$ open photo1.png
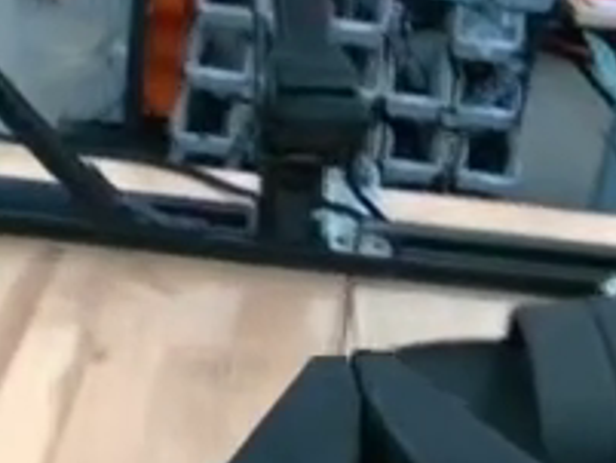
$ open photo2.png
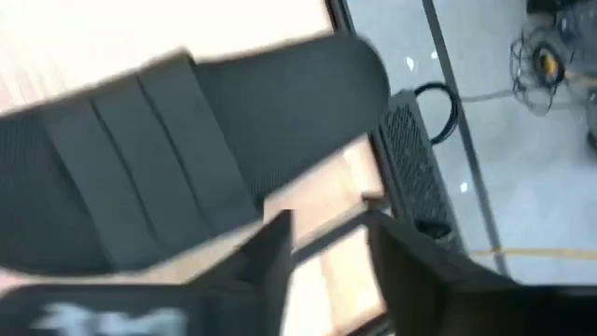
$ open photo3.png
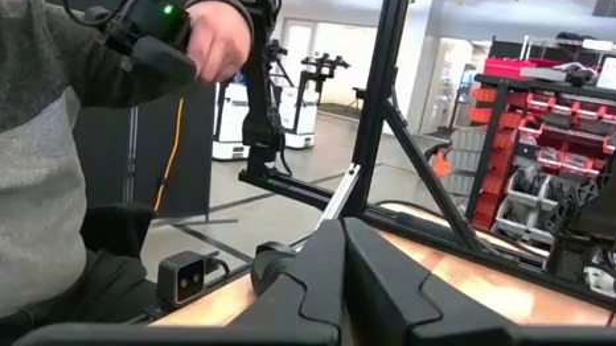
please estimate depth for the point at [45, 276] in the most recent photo 57.9 centimeters
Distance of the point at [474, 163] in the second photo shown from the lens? 156.0 centimeters
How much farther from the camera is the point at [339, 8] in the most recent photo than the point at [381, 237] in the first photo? 409.5 centimeters
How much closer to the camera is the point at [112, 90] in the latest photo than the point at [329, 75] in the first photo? 17.1 centimeters
